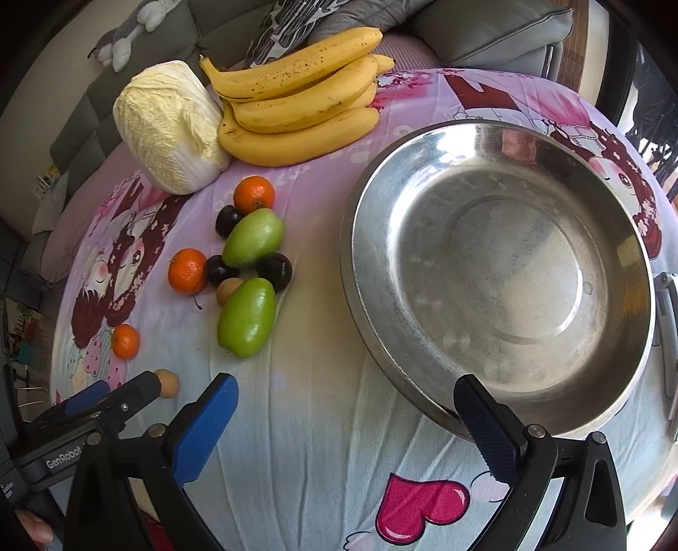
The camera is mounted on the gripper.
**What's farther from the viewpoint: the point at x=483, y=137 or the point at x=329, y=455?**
I think the point at x=483, y=137.

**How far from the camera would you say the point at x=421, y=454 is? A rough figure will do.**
It's roughly 12 cm from the lens.

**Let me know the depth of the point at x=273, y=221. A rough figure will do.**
Looks like 19 cm.

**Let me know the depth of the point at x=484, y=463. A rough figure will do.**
About 11 cm.

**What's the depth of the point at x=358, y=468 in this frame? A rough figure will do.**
13 cm or so.

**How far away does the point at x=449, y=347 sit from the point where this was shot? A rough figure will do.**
Estimated at 14 cm.

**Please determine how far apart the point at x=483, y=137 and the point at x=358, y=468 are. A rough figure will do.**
Somewhere around 26 cm.

